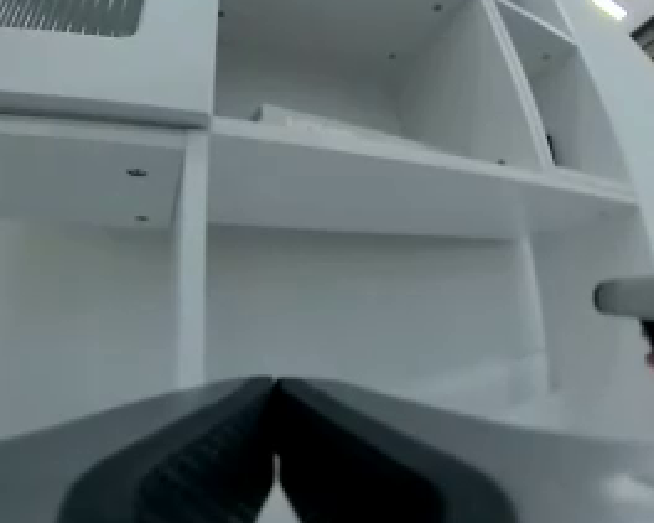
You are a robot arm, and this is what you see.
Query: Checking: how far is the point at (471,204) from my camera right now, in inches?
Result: It's roughly 18.8 inches from the lens.
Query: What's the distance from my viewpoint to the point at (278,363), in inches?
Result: Its depth is about 20.7 inches.
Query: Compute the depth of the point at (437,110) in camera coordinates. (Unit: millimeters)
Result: Estimated at 587 millimeters.
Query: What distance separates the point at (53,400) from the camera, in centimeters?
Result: Around 38.8 centimeters.
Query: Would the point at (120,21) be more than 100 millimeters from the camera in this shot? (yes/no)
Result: yes
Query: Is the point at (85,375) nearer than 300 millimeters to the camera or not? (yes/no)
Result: no
